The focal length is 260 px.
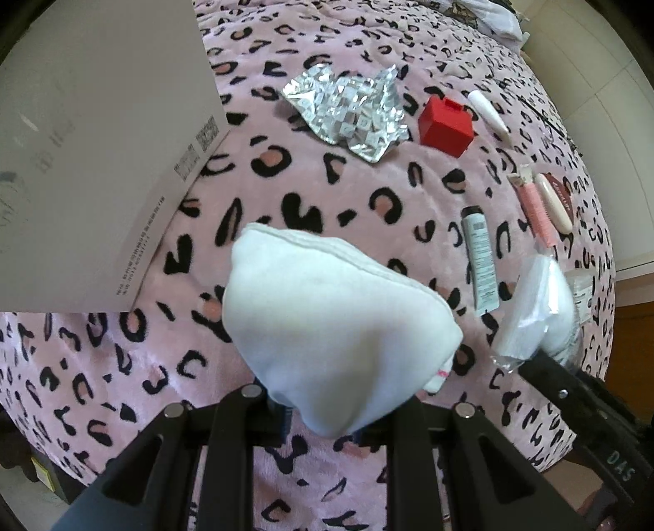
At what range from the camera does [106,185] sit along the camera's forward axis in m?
0.097

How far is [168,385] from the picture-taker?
0.565ft

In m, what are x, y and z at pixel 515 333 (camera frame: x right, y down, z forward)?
(0.097, 0.033, 0.102)

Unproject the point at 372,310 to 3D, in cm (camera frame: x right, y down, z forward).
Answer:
(1.2, 1.2, 6.7)

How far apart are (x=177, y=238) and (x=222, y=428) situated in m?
0.179

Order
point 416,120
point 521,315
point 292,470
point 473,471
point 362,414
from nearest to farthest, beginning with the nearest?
point 473,471, point 362,414, point 521,315, point 292,470, point 416,120

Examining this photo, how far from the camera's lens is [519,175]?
23.5cm

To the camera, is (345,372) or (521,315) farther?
(521,315)

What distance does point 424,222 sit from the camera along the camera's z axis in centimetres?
21.9

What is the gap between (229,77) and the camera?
0.756ft

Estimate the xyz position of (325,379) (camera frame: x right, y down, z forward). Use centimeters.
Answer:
(0.0, 3.0, 6.3)

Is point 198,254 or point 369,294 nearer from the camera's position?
point 369,294

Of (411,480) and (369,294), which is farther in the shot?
(369,294)

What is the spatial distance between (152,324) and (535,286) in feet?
0.892

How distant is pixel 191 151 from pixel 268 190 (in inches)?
2.88

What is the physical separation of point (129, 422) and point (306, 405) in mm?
235

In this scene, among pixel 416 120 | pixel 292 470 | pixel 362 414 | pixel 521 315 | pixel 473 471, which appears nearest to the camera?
pixel 473 471

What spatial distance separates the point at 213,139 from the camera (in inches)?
7.32

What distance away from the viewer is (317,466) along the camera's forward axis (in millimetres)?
173

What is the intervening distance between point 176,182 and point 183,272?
73 millimetres

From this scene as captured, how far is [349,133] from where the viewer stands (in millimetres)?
209

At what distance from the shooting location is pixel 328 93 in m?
0.206

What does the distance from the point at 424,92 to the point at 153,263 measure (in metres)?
0.373
